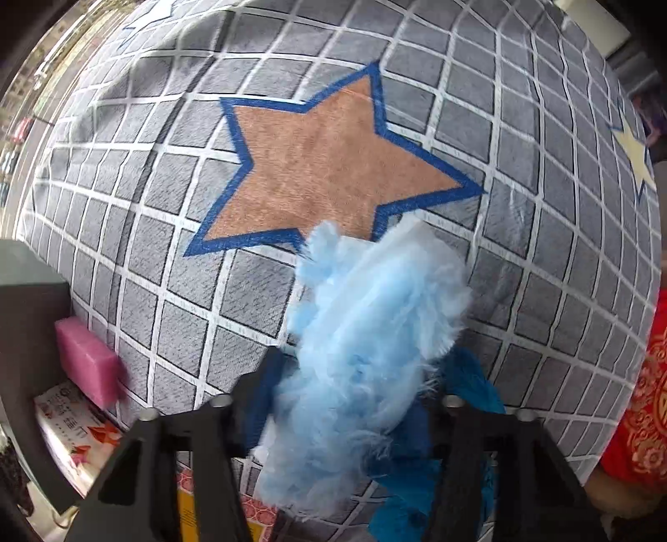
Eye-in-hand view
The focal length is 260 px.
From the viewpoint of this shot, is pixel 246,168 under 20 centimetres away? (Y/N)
Y
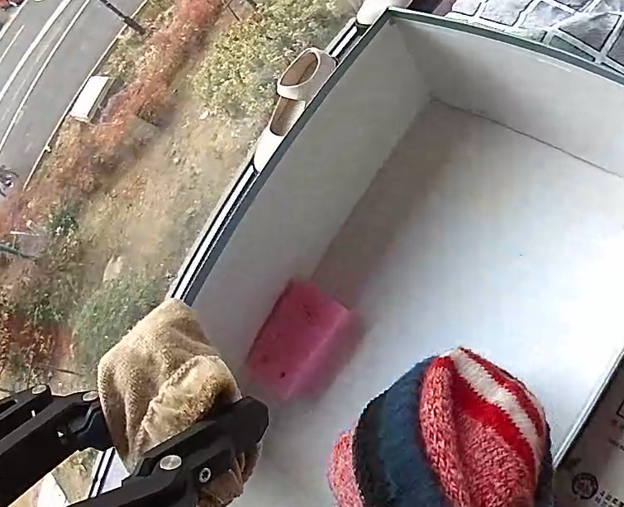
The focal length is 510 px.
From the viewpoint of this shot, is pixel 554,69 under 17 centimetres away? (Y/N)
N
